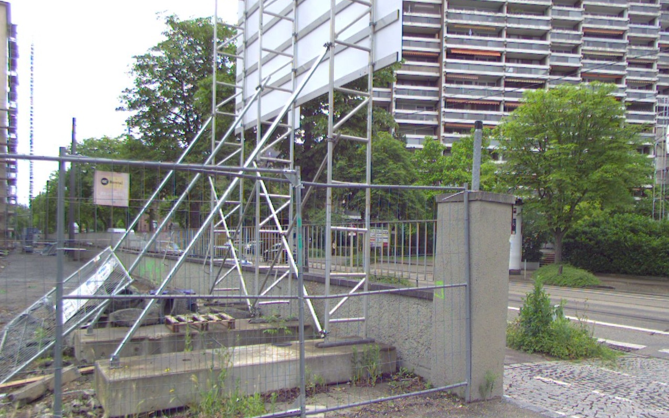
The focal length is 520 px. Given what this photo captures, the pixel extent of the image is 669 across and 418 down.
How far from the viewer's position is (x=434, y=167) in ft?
176

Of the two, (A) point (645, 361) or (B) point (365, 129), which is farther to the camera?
(A) point (645, 361)

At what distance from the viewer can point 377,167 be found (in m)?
41.1

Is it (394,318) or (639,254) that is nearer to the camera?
(394,318)

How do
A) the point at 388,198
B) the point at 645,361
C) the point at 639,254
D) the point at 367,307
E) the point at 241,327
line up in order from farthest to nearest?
1. the point at 388,198
2. the point at 639,254
3. the point at 645,361
4. the point at 241,327
5. the point at 367,307

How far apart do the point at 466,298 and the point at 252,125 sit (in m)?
4.05

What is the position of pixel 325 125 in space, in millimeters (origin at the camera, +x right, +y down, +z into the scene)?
(-88, -875, 5750)

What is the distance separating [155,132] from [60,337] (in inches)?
908

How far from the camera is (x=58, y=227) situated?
3.40m

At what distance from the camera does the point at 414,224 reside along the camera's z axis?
5943 mm

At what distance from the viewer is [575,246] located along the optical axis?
30.8m

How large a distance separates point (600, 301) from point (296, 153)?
9.83 m

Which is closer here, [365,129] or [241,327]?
[365,129]

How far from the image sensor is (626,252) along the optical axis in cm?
2830

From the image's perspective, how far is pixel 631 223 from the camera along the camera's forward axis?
102 feet

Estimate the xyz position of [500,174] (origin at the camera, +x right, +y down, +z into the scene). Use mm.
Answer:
(9426, -1890, 29386)

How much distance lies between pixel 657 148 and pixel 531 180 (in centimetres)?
1648

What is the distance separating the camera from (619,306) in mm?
13555

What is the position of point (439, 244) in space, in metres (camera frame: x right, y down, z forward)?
(1.07, 0.35, 5.19)

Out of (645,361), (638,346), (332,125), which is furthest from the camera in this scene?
(638,346)

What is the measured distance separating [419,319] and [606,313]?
353 inches

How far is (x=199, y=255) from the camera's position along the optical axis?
12.5 meters

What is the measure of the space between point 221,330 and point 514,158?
78.8 ft
